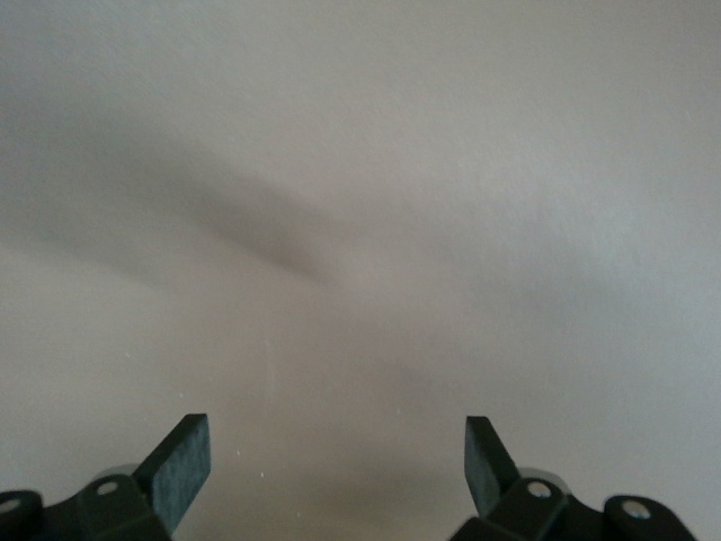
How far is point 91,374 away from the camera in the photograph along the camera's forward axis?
27.4cm

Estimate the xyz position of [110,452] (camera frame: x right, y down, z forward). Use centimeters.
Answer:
(-17.3, 12.1, 29.5)

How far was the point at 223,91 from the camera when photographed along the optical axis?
8.85 inches

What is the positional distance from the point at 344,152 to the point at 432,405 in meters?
0.179

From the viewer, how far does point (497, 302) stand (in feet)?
0.915

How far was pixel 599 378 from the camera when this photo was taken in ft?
1.007

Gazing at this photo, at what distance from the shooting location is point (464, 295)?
27.5 centimetres

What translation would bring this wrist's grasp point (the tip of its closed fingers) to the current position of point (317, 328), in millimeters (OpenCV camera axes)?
(-19, -29, 111)

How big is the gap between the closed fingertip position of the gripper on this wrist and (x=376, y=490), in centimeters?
19.1

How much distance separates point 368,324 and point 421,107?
0.431ft

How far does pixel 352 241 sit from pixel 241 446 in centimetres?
16.5

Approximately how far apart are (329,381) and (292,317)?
53 millimetres

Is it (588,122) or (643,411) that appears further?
(643,411)

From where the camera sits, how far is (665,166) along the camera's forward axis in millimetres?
256

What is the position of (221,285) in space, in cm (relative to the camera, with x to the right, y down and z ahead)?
(-8.5, 0.6, 26.0)

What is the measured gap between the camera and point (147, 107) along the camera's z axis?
224 millimetres

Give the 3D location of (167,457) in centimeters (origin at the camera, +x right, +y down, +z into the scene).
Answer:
(-5.5, 5.1, 12.2)

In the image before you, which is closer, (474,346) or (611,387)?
(474,346)

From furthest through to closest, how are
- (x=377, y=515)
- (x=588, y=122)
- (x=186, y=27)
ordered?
(x=377, y=515) → (x=588, y=122) → (x=186, y=27)

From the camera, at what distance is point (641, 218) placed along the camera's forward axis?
0.873 feet

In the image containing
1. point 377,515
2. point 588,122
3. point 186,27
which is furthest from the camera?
point 377,515

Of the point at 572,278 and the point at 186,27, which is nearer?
the point at 186,27

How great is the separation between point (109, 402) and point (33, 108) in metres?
0.179

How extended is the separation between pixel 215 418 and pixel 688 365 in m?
0.334

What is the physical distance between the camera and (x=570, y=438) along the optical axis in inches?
12.76

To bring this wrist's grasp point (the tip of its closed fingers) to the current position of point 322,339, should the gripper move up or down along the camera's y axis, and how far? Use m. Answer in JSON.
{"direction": "up", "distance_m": 0.021}

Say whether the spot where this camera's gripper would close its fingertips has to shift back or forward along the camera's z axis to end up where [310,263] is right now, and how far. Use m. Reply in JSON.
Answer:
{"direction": "forward", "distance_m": 0.096}
